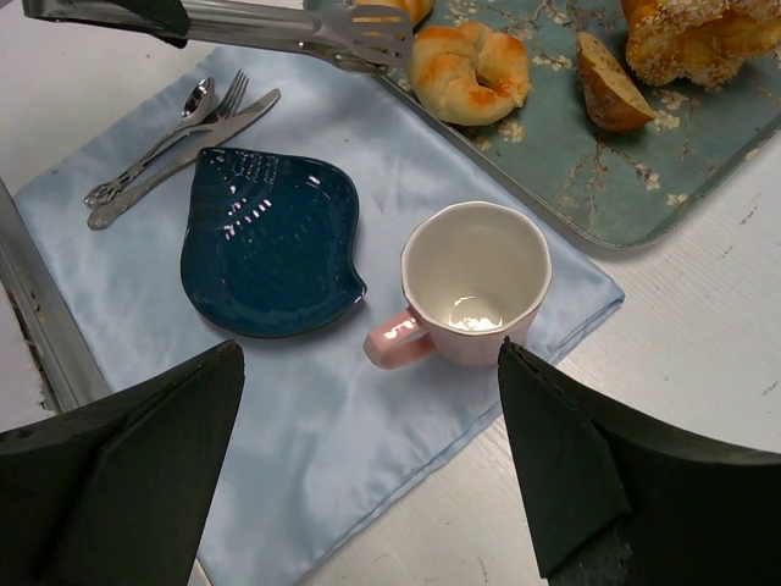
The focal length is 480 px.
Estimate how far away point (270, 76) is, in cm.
49.4
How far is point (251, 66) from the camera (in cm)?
50.1
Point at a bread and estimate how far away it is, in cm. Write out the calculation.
Location: (467, 72)
Opposite edges: (408, 77), (527, 70)
Apparent span = sqrt((527 - 408)^2 + (77 - 70)^2) = 119 px
Actual span ≈ 10.6 cm
Depth = focal length * actual span / apparent span = 480 * 10.6 / 119 = 42.8 cm
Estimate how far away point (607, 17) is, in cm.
45.0
